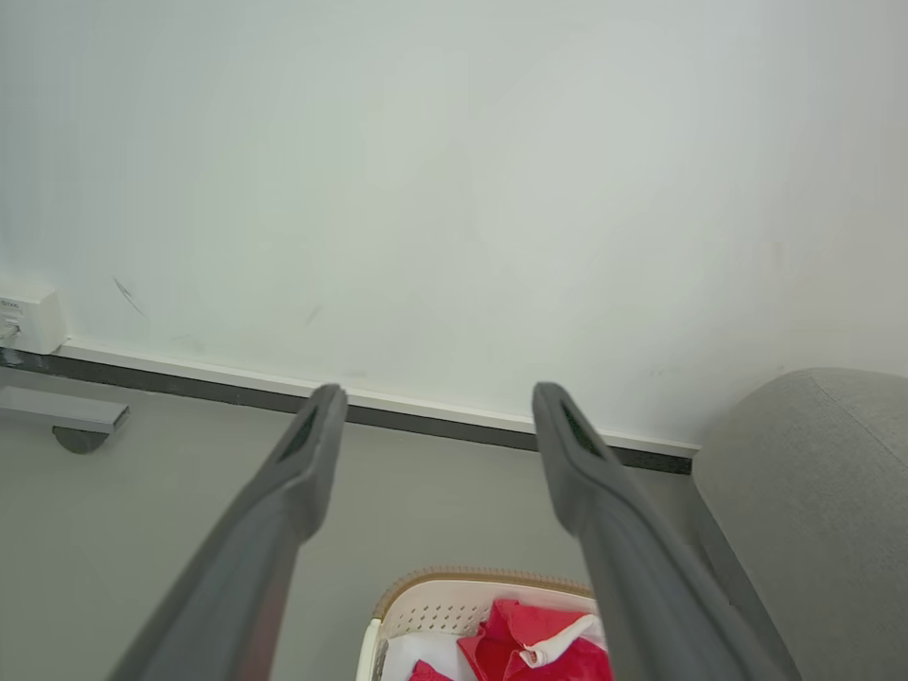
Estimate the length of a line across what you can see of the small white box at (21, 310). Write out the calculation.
Real size ≈ 10.2 cm
Opposite edges: (21, 280), (21, 350)
Apparent size = 350 − 280 = 70 px
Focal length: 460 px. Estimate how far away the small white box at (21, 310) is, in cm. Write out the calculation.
Distance from the camera = focal length × real size ÷ apparent size = 460 × 10.2 ÷ 70 = 67.0 cm
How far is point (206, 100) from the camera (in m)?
0.533
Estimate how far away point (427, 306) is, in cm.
67.9
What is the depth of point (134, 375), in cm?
73.4
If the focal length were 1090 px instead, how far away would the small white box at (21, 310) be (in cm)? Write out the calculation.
Distance from the camera = focal length × real size ÷ apparent size = 1090 × 10.2 ÷ 70 = 158.8 cm
